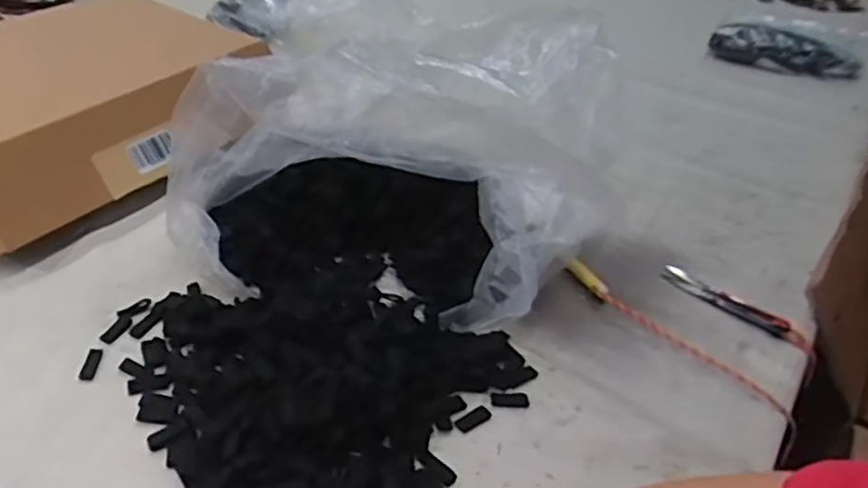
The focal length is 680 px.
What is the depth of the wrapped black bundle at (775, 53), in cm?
107.0
